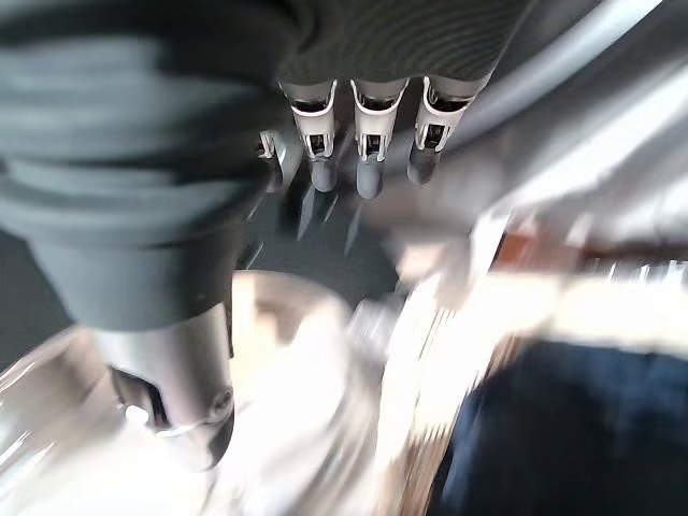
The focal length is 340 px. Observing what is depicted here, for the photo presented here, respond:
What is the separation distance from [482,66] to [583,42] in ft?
0.385

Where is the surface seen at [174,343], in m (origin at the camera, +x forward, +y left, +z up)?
(0.067, 0.030, -0.014)

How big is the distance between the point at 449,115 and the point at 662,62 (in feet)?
0.430

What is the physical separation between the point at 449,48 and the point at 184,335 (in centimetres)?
8.0

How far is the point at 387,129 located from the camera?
13.8cm

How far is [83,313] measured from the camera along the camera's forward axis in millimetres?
61

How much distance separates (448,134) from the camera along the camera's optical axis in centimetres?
13.6

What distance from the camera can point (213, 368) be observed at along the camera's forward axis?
75mm

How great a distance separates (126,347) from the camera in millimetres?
66

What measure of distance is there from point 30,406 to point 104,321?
0.144 m

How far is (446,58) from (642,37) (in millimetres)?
150

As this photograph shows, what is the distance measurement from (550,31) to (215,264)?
0.580 ft

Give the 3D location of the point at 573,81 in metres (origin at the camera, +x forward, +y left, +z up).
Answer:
(0.169, -0.122, 0.096)

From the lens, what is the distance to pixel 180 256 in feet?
0.194

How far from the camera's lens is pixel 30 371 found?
6.28 inches

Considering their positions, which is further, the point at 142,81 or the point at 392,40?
the point at 392,40

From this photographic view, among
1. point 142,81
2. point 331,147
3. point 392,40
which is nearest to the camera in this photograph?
point 142,81

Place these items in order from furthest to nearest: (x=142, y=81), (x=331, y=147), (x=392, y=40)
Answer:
(x=331, y=147)
(x=392, y=40)
(x=142, y=81)

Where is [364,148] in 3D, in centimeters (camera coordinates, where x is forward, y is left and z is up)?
(14.7, -1.6, 5.4)

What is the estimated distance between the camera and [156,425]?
0.241 ft

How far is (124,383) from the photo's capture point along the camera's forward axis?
0.070m

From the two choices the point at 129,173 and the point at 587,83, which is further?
the point at 587,83

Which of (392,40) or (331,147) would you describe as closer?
(392,40)
